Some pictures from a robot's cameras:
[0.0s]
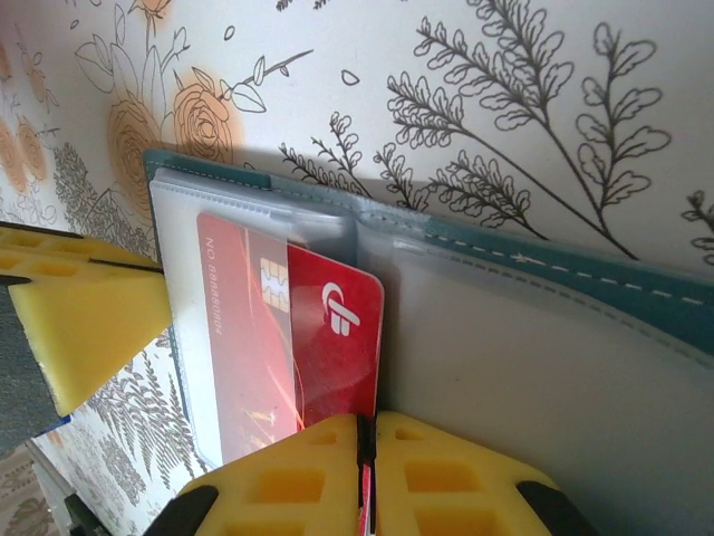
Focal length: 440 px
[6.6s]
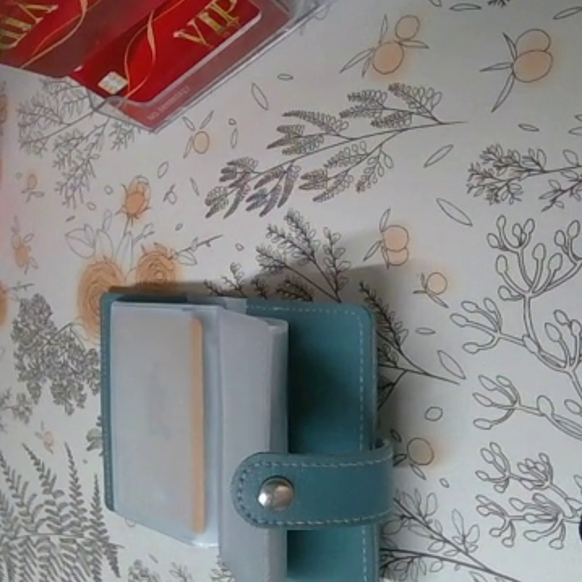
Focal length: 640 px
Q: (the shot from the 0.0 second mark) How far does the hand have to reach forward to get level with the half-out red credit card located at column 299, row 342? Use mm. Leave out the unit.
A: 8
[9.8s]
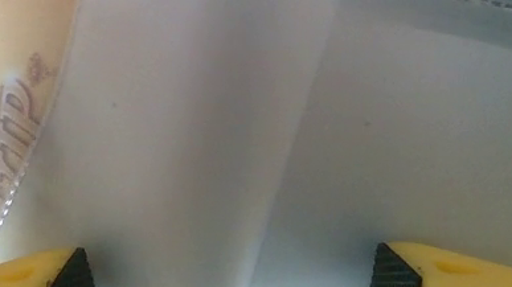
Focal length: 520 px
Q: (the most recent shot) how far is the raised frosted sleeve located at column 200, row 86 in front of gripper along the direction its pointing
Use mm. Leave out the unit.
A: 12
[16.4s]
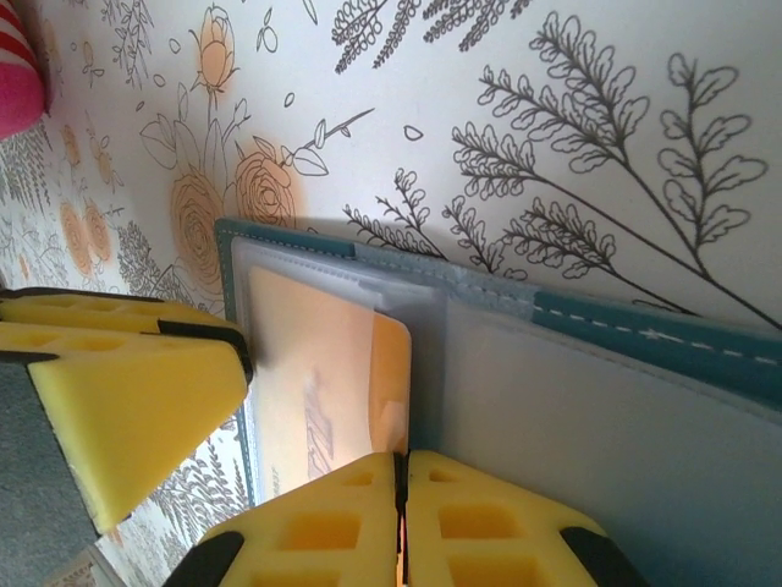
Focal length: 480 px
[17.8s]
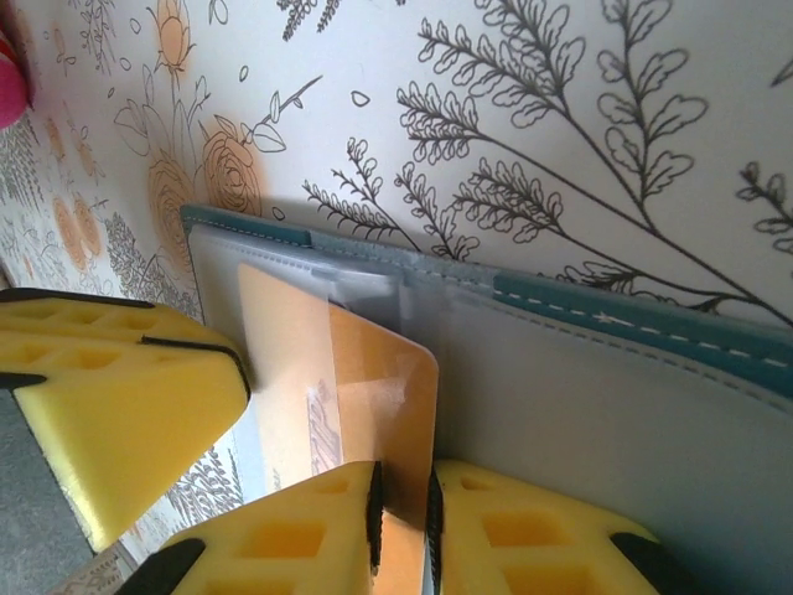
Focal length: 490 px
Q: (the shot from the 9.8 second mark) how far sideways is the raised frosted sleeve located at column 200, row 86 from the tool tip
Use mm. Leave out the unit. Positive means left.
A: 6
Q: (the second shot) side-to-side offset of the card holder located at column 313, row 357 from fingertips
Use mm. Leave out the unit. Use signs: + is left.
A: -14
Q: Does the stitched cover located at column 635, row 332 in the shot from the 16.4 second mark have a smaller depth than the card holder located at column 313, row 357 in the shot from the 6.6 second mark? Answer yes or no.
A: Yes
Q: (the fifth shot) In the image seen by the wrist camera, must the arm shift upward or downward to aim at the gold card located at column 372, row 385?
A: up
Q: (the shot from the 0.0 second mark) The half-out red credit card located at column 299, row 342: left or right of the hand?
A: left
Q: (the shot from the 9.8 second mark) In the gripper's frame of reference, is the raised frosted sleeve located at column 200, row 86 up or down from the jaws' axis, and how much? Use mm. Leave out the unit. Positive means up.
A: 31
